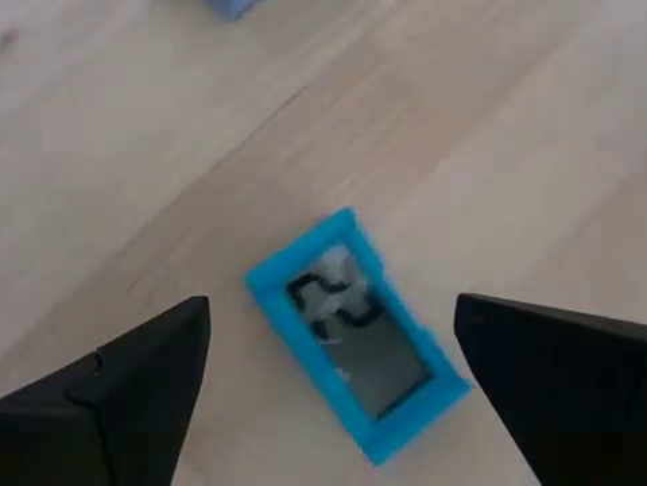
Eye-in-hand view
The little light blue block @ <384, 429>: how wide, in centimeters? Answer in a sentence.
The span of the little light blue block @ <384, 429> from edge to edge is 3.2 centimetres.
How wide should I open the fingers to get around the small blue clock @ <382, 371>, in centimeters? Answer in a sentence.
A grasp on the small blue clock @ <382, 371> requires a jaw opening of about 3.2 centimetres.
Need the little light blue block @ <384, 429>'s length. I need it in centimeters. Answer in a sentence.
Measured end to end, the little light blue block @ <384, 429> is approximately 6.3 centimetres.
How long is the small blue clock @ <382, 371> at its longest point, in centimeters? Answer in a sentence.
In the real world, the longest dimension of the small blue clock @ <382, 371> is about 6.2 centimetres.
